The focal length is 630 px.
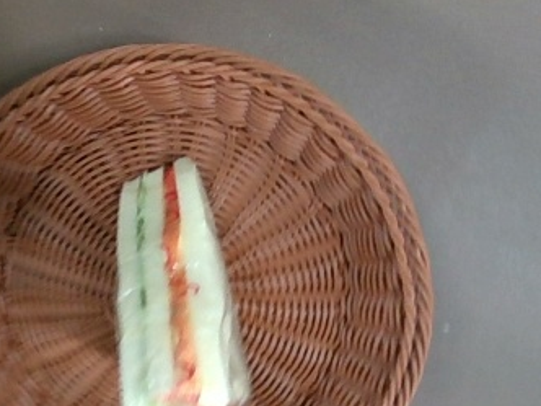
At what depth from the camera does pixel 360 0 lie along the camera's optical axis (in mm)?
386

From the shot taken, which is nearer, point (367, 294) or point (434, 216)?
point (367, 294)

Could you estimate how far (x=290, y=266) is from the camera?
38.6 centimetres

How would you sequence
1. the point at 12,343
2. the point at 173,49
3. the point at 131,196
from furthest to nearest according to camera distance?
the point at 12,343 > the point at 131,196 > the point at 173,49

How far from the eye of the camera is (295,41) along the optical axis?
1.268 feet

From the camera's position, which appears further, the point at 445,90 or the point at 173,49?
the point at 445,90

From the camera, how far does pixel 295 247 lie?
385 millimetres

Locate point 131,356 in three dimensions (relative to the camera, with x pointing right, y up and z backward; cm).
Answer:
(-6.6, -7.3, -29.1)

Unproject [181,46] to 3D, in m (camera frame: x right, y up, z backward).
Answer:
(-0.047, 0.081, -0.331)

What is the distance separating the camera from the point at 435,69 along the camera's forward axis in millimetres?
394

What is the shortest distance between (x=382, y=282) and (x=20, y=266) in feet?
0.720

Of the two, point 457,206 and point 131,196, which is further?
point 457,206

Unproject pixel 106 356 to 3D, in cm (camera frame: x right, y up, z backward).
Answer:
(-10.4, -9.7, -38.8)

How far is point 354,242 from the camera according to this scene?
0.379 metres

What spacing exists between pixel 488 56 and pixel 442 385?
206mm

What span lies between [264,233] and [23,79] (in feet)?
0.578

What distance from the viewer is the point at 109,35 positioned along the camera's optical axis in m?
0.379

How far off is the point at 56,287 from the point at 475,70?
286 mm

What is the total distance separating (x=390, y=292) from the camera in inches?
14.24

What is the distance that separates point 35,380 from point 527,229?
1.059ft

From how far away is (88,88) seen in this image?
1.112 ft

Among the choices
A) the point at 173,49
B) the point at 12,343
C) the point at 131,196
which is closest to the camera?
the point at 173,49

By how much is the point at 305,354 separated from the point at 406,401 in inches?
2.66
